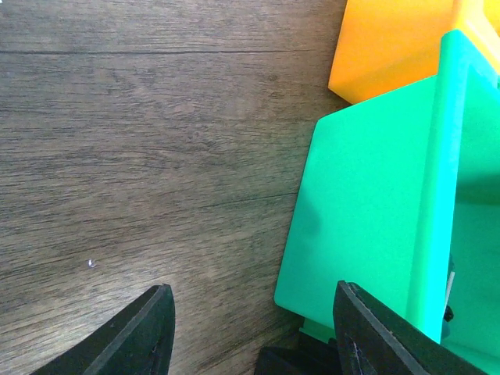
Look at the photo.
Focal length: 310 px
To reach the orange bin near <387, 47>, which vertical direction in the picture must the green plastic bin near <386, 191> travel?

up

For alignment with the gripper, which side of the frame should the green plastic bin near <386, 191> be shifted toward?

left

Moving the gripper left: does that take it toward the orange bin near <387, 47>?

nope

